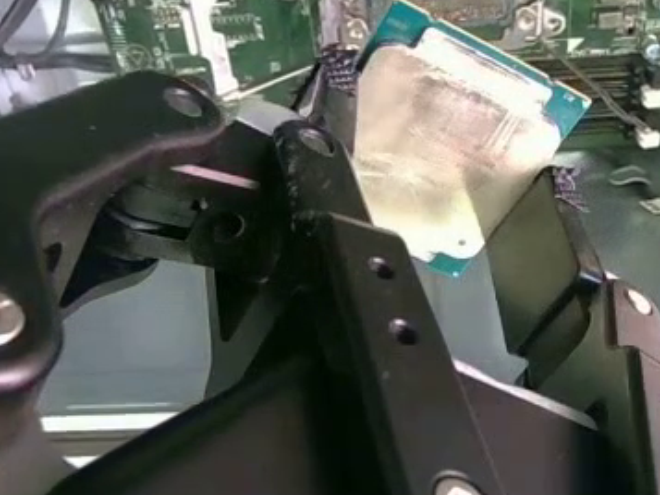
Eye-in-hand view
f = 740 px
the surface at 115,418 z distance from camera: 23.6 cm
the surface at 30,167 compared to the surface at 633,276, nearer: the surface at 30,167
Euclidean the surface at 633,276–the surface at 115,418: 18.7 cm
